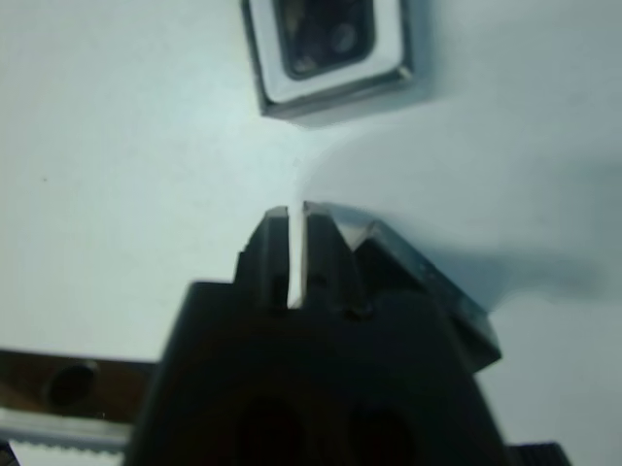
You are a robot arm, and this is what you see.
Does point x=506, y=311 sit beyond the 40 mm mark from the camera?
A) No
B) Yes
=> B
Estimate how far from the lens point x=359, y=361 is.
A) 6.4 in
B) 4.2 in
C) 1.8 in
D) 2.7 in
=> C
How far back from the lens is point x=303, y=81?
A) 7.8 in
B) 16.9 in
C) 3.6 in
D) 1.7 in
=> C
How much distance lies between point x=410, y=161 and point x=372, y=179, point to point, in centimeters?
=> 1.5 cm
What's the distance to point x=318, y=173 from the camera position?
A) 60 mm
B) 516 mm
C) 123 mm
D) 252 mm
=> C
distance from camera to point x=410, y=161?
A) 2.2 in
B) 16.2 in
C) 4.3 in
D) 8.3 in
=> C
